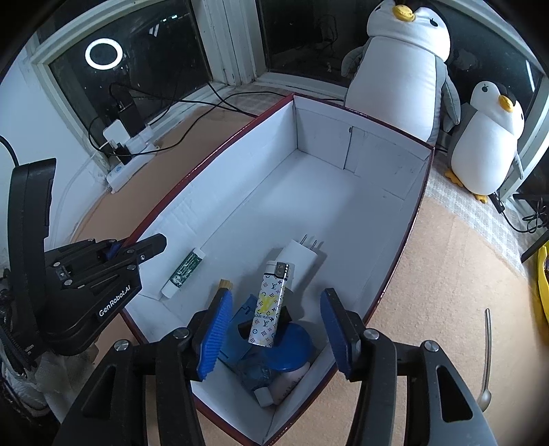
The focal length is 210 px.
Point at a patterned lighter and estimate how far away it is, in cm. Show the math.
Pixel: (271, 293)
Edges: (257, 301), (281, 306)
Span in pixels = sqrt((281 - 257)**2 + (306 - 301)**2) = 25 px
Actual span ~ 2.2 cm
Depth = focal length * actual span / span in pixels = 210 * 2.2 / 25 = 18.5 cm
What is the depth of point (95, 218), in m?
0.316
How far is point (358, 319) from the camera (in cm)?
8.6
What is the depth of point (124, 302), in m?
0.107
